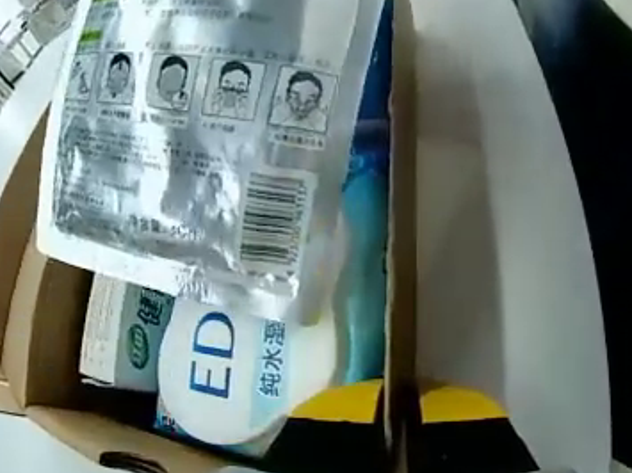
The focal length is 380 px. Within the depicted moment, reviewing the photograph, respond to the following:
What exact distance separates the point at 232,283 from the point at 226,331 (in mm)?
29

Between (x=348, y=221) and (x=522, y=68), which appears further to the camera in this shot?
(x=522, y=68)

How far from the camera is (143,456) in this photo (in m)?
0.11

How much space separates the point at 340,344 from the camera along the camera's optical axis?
120mm

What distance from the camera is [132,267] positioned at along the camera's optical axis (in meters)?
0.11

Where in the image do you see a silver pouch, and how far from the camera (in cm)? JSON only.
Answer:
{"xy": [202, 88], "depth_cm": 9.9}

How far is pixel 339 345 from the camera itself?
11.9 centimetres

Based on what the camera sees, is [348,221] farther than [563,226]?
No

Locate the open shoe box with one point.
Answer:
[29,319]

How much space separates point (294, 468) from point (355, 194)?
100mm

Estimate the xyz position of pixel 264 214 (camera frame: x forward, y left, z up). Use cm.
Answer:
(10.5, 1.5, 0.6)

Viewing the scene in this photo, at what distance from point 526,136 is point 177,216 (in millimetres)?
190

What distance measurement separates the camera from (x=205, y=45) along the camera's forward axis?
0.10m

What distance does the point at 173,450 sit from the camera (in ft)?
0.40

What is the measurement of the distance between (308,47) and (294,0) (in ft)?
0.05

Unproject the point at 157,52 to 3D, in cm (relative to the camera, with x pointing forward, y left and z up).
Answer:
(9.8, 5.1, 5.4)

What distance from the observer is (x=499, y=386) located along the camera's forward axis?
14.6 centimetres

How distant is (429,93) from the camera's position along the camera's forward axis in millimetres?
226

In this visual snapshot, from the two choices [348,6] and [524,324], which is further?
[524,324]
